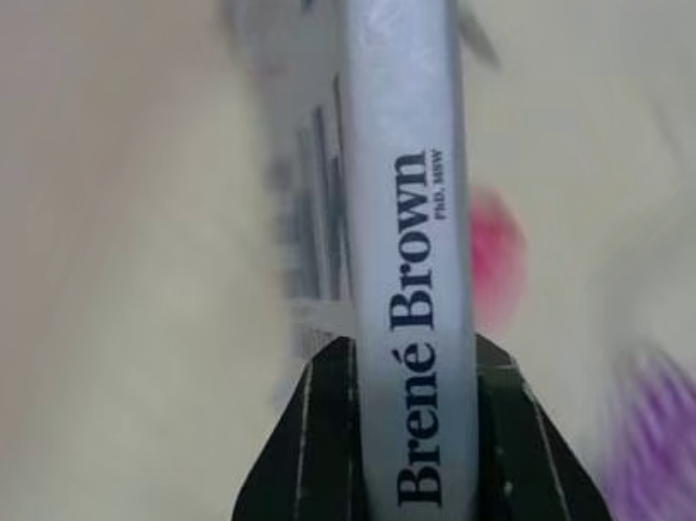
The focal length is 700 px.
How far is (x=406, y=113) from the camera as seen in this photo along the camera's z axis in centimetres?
7.5

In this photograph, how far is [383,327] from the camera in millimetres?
74

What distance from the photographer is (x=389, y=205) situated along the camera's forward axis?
0.074 meters

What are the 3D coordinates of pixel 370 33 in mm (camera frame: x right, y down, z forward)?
(2, -25, 76)

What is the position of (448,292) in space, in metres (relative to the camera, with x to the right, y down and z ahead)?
(0.011, 0.003, 0.073)

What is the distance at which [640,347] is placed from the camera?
0.284m

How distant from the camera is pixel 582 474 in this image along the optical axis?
72mm

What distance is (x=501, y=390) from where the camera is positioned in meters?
0.081

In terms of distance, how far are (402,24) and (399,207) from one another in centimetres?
2.0

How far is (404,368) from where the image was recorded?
73mm

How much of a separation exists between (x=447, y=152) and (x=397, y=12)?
0.053ft

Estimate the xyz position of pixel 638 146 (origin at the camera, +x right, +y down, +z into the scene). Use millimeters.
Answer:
(145, -57, 345)

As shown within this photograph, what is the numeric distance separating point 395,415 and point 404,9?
44 millimetres

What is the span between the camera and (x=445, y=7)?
7.6cm

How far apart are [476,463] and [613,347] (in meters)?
0.235

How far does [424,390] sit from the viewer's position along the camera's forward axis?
73 millimetres
